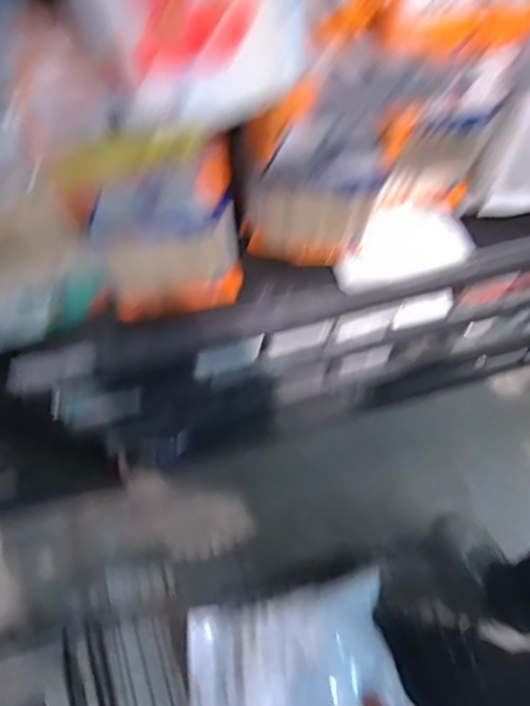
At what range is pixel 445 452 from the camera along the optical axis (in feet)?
4.325

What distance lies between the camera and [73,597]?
1235 millimetres

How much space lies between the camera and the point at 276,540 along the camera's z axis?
1313mm

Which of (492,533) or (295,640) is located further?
(492,533)

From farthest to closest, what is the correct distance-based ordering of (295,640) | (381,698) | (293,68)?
(295,640) > (381,698) > (293,68)

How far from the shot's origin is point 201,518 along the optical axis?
4.267ft

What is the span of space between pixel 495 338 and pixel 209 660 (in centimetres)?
76.4

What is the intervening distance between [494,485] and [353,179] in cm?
99.9

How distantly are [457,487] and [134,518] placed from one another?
746 millimetres

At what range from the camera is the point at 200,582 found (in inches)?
50.39

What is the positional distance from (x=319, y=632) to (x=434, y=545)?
24.51 inches

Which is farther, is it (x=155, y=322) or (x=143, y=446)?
(x=143, y=446)

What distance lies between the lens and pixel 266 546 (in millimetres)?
1309

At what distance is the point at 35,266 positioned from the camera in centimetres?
53.9

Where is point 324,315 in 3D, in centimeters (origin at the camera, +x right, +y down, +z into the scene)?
(7.4, -4.7, 69.4)

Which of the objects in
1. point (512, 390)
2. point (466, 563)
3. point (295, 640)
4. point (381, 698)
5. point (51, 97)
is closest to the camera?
point (51, 97)

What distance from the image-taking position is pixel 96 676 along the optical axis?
84.8 centimetres

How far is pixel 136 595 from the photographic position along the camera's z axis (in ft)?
4.034

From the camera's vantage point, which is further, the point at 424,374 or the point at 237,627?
the point at 424,374

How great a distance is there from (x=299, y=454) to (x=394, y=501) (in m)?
0.248

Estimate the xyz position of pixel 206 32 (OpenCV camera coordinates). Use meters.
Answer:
(-0.033, -0.180, 0.314)

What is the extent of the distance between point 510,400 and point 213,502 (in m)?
0.755

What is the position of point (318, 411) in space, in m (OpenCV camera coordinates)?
(0.130, 0.144, 1.369)
